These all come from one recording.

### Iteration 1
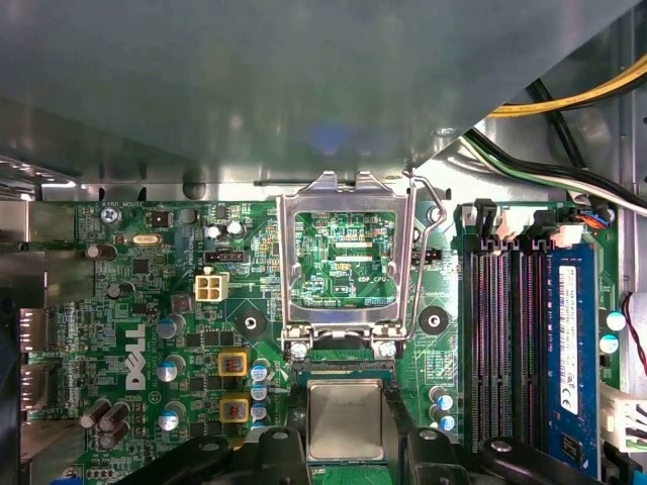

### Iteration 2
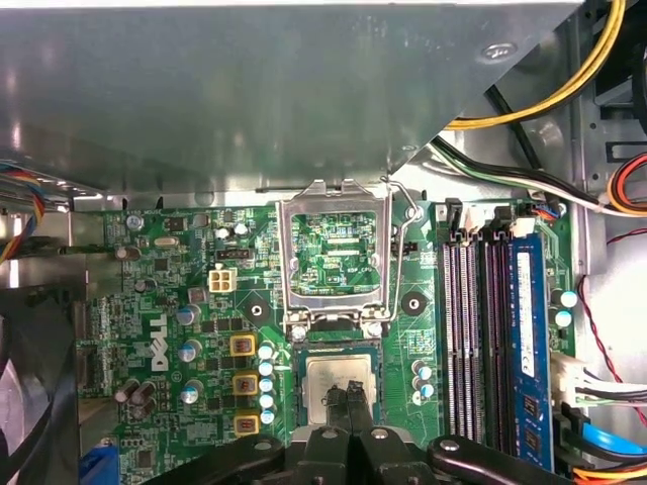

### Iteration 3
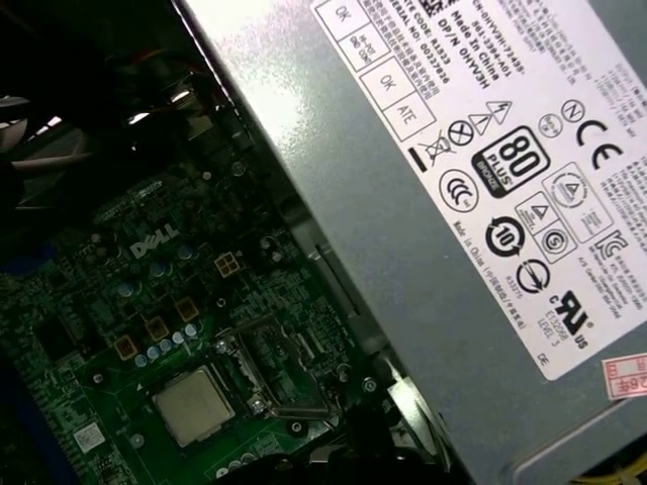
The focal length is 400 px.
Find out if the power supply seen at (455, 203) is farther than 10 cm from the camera No
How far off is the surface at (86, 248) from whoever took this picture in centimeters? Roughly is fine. 21
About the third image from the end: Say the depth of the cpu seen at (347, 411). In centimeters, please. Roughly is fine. 16
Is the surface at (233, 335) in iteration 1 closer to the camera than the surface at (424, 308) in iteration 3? No
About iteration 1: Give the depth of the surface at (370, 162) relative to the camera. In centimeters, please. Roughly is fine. 13
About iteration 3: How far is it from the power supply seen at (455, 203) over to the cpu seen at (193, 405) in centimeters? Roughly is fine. 18
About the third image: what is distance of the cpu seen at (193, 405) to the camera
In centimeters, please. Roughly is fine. 20
